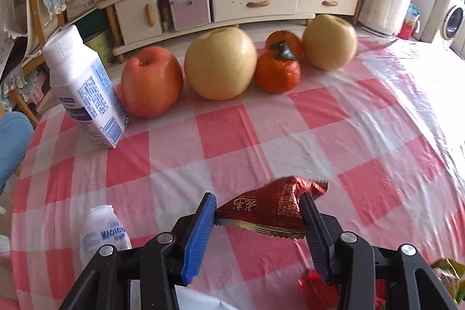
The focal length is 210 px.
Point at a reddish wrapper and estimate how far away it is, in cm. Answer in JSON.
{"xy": [268, 209], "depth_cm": 11.7}
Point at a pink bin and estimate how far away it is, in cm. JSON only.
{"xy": [189, 1], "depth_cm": 87.8}
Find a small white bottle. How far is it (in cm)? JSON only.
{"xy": [99, 96], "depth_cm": 14.9}
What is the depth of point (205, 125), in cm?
21.2
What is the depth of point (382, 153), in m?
0.20
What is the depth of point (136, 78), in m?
0.17
